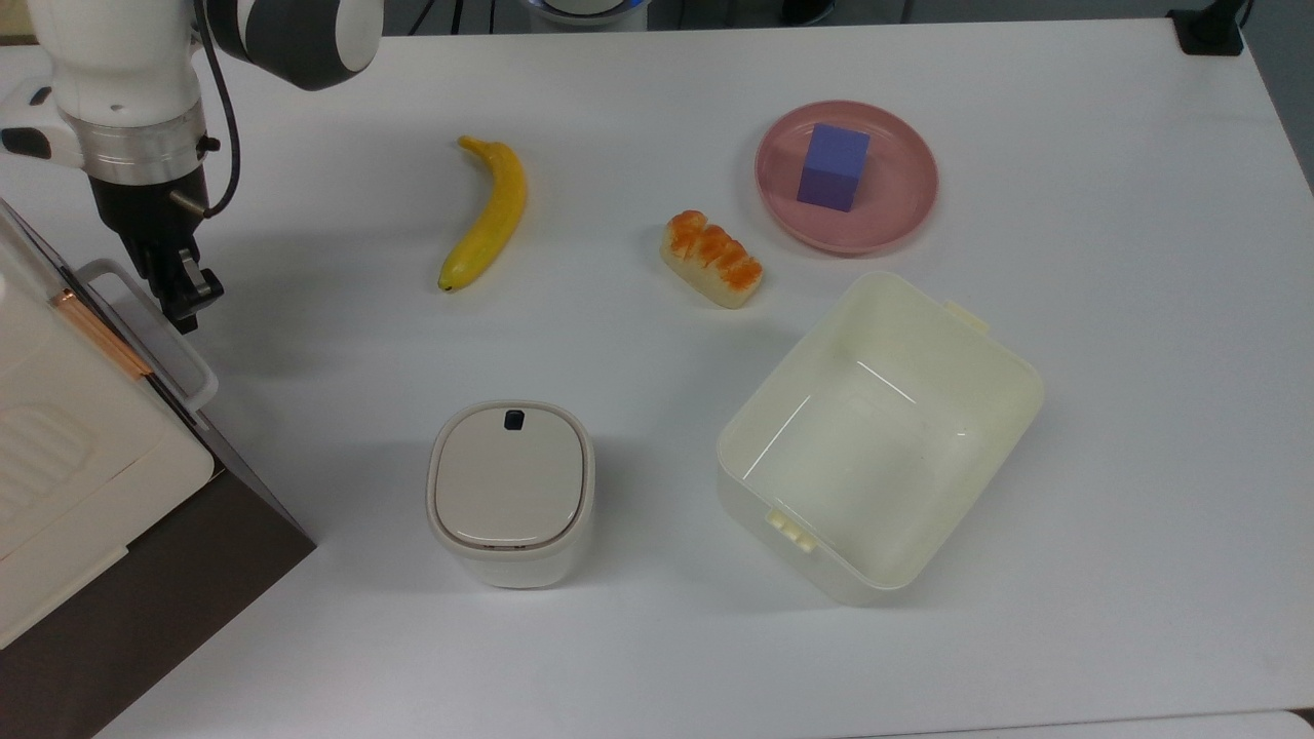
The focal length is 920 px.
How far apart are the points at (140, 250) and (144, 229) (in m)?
0.063
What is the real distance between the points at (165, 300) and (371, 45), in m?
0.277
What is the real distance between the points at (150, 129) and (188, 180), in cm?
6.1
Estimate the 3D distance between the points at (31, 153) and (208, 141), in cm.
10.8
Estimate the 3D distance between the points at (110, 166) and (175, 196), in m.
0.050
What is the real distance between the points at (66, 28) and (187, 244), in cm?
18.1
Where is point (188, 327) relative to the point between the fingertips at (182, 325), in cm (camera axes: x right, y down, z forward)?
1.1, 0.2, -1.2
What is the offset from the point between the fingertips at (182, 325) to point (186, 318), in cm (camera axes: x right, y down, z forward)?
1.4, -0.5, -2.1
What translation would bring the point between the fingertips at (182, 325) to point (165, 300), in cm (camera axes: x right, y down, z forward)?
1.1, -1.8, -4.6
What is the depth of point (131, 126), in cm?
58.4
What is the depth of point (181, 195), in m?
0.648
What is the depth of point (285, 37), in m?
0.587
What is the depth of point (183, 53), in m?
0.583
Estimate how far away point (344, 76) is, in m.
0.628
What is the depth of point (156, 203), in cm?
63.8
